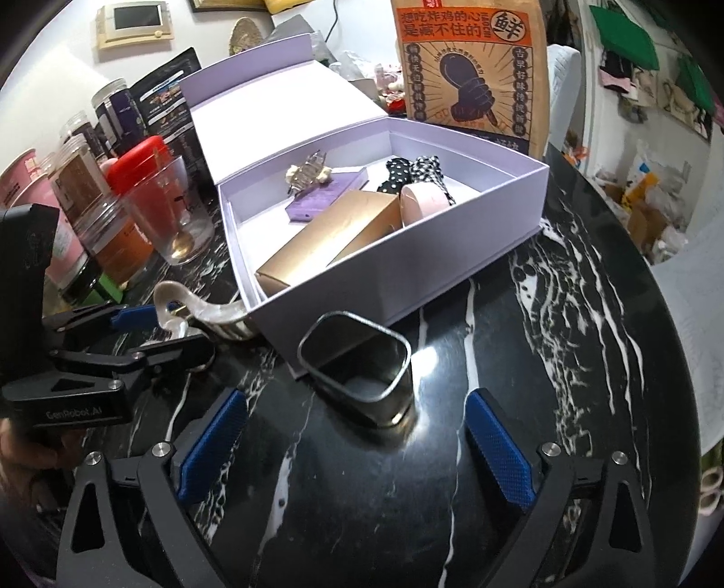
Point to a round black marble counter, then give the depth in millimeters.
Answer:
(520,362), 131 millimeters

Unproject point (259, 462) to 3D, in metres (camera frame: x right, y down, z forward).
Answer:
(-0.052, 0.082, 0.127)

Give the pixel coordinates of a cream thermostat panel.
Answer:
(135, 22)

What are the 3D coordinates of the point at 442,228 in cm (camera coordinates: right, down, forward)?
(4.5, -4.2, 13.6)

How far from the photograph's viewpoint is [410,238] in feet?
0.427

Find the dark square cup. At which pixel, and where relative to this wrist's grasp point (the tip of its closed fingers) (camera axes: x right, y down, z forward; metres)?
[362,367], offset (0.002, -0.004, 0.023)

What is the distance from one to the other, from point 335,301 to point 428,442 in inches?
3.19

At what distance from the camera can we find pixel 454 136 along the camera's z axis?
0.722 feet

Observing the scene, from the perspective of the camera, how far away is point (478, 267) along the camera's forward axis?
0.574 ft

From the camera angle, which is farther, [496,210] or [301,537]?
[496,210]

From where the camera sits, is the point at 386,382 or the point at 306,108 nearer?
the point at 386,382

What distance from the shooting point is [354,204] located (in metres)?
0.182

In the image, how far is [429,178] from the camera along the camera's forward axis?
20.1 centimetres

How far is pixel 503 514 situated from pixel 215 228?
0.387m

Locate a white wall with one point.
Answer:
(59, 49)

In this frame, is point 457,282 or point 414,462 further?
point 457,282

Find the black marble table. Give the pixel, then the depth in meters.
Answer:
(565,362), 0.122 meters

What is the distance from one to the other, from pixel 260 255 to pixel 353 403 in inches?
7.12

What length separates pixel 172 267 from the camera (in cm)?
28.3

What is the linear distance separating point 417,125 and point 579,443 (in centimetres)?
31.7

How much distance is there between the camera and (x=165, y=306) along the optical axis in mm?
169

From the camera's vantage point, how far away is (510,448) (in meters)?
0.070
